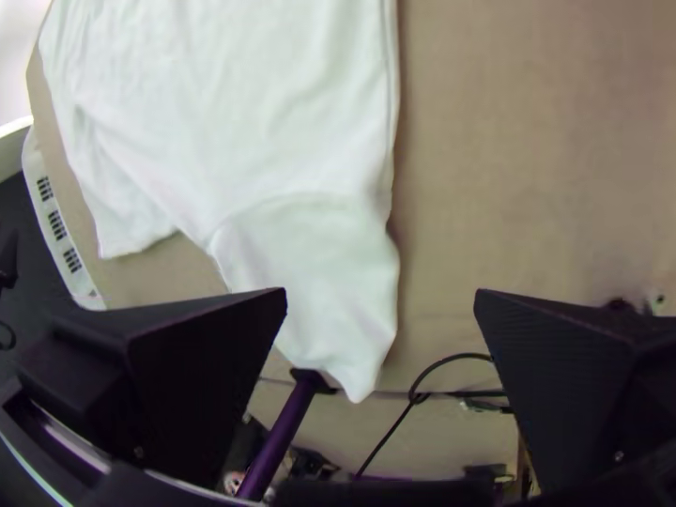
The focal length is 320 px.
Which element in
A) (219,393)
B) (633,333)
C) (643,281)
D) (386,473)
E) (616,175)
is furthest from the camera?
(386,473)

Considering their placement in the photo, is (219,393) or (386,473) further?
(386,473)

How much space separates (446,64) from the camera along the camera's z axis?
158mm

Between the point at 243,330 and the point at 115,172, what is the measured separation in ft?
1.354

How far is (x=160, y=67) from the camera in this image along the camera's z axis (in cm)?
23.7

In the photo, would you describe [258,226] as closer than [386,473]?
Yes

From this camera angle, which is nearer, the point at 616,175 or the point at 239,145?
the point at 616,175

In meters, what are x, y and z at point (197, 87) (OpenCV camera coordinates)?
(-0.127, -0.136, 0.233)

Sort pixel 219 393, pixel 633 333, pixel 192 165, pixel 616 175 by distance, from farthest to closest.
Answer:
pixel 192 165 > pixel 616 175 > pixel 219 393 > pixel 633 333

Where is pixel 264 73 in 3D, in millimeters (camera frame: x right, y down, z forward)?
(-58, -128, 204)

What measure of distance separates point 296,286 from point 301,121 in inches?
6.24

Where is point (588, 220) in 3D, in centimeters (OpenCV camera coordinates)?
(17.0, -1.8, 17.2)

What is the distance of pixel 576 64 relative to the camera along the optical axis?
123mm

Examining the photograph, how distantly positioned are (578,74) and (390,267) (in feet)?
0.634

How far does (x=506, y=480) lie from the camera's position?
1.494ft

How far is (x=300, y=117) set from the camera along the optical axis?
0.214 metres

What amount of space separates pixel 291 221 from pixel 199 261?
0.164 m

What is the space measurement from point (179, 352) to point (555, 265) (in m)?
0.238

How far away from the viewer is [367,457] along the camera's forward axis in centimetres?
54.1

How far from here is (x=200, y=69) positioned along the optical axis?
0.223m

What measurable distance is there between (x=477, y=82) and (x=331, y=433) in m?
0.563

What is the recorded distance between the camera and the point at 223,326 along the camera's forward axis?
73 millimetres

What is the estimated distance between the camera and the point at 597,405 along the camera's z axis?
1.68 inches
